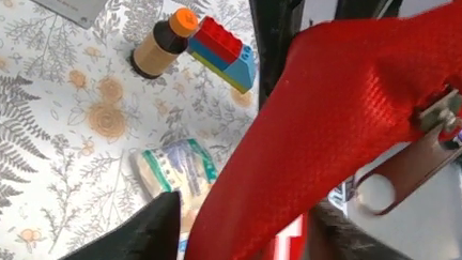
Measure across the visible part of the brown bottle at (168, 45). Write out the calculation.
Physical span ≈ 4.1 cm
Edge pixels: (152, 30), (178, 55)
Span in the image = sqrt((178 - 152)^2 + (55 - 30)^2) = 36 px
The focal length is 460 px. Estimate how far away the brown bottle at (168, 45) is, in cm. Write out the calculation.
Distance from the camera = focal length * physical span / span in the image = 460 * 4.1 / 36 = 52.4 cm
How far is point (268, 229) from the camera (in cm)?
8.8
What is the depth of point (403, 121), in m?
0.083
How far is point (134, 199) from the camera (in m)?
0.494
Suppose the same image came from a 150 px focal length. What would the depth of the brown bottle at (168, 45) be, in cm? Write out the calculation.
Distance from the camera = focal length * physical span / span in the image = 150 * 4.1 / 36 = 17.1 cm
